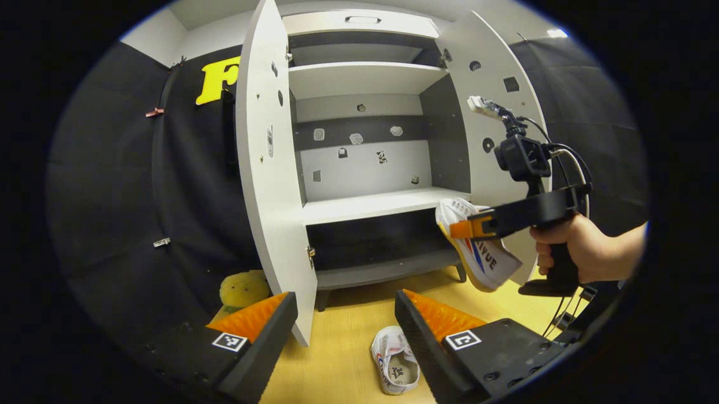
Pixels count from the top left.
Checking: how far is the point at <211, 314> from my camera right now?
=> Estimated at 0.636 metres.
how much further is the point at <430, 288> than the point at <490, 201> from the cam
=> Around 0.136 metres deeper.
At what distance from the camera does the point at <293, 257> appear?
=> 0.293 metres.
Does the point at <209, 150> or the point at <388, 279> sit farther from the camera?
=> The farther one is the point at <209, 150>.
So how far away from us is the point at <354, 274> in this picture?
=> Looks like 0.496 metres.
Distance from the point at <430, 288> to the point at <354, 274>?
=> Roughly 0.257 metres in a straight line.
